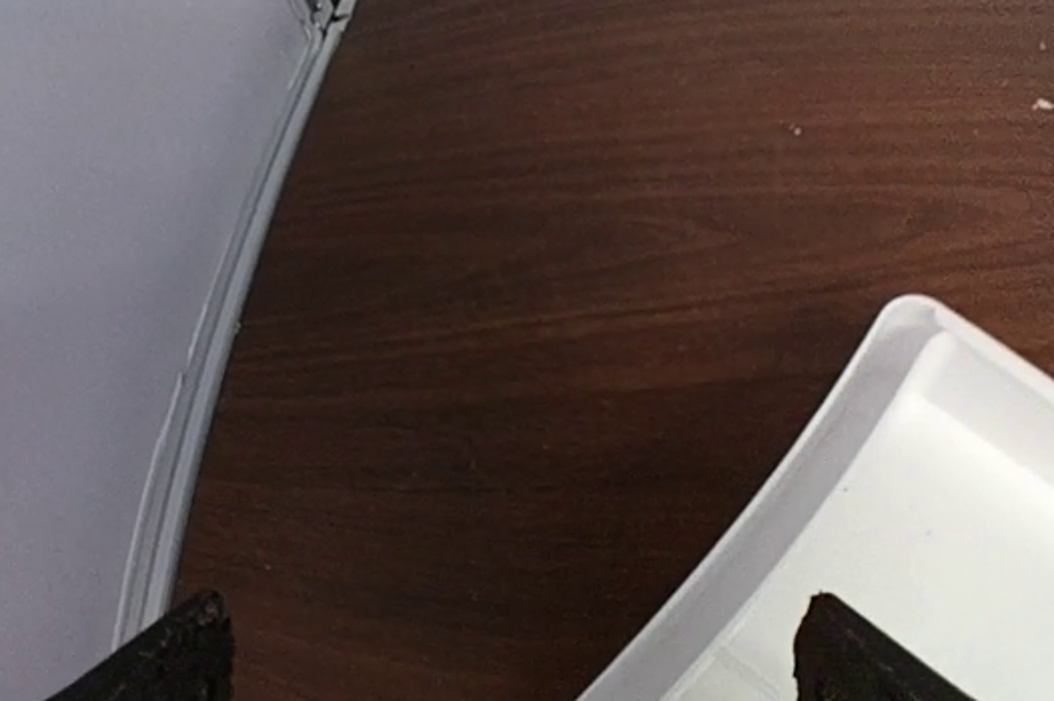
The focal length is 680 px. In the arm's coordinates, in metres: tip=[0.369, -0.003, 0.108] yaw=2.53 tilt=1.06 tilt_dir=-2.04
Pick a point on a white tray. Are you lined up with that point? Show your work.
White tray: at (952, 493)
Spot straight below the gripper: (597, 672)
Error right in the picture ≈ 0.110 m
Error up in the picture ≈ 0.038 m
Picture right, in the arm's axes = (cos(yaw), sin(yaw)) = (cos(2.53), sin(2.53)) = (-0.819, 0.574)
Picture up, in the arm's axes = (-sin(yaw), cos(yaw)) = (-0.574, -0.819)
Move = error right * picture right + error up * picture up = 0.110 * (-0.819, 0.574) + 0.038 * (-0.574, -0.819) = (-0.112, 0.032) m
Goal = tip + move = (0.369, -0.003) + (-0.112, 0.032) = (0.257, 0.029) m
Length of the move = sqrt((-0.112)^2 + 0.032^2) = 0.116 m
Lined up (within 0.02 m)? 0.116 >= 0.02, so no
